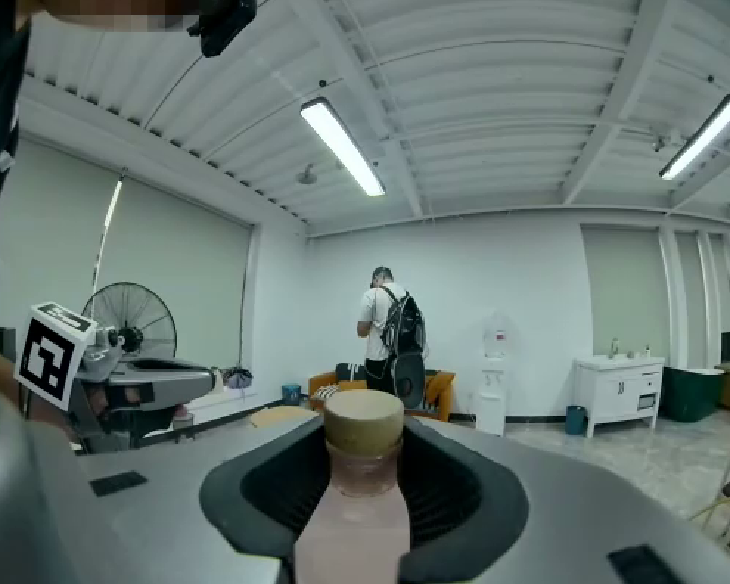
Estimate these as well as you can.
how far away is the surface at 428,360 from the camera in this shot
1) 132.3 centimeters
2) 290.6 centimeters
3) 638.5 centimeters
2) 290.6 centimeters
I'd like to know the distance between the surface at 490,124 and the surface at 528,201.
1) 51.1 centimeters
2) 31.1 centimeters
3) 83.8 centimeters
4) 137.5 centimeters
4) 137.5 centimeters
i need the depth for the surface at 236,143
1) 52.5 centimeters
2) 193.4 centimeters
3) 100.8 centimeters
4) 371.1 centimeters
2) 193.4 centimeters
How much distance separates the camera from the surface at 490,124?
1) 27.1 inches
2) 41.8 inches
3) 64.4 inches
3) 64.4 inches
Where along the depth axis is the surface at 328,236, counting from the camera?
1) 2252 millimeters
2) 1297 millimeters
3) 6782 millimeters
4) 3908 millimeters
4) 3908 millimeters
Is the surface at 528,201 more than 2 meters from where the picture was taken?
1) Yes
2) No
1) Yes
